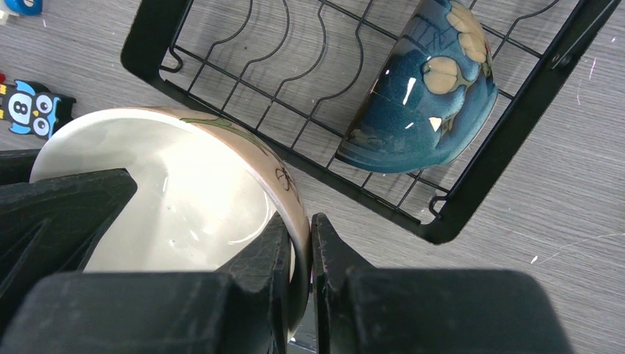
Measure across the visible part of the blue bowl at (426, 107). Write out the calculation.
Real span ~ 9.4 cm
Edge pixels: (389, 173), (475, 20)
Span in pixels = sqrt((475 - 389)**2 + (173 - 20)**2) = 176 px
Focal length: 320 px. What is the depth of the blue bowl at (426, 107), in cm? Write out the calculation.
Distance from the camera = focal length * real span / span in pixels = 320 * 9.4 / 176 = 17.1 cm
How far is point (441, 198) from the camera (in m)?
0.278
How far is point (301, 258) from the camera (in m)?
0.108
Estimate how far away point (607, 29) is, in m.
0.254
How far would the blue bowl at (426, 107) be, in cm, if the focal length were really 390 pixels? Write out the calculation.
Distance from the camera = focal length * real span / span in pixels = 390 * 9.4 / 176 = 20.8 cm
